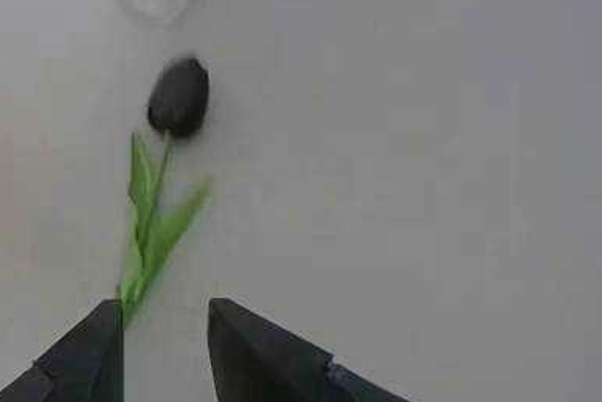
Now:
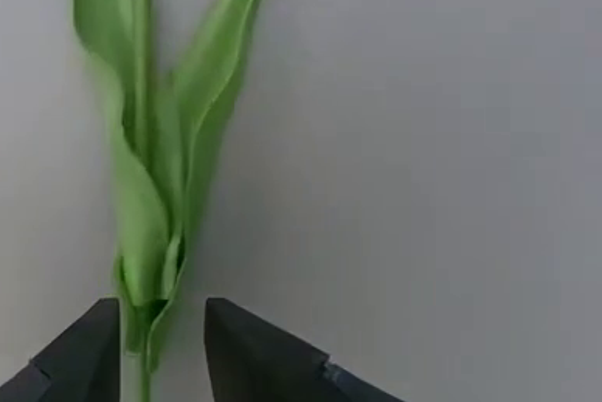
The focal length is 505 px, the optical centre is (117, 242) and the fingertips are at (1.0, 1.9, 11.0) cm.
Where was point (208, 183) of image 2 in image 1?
[160, 266]
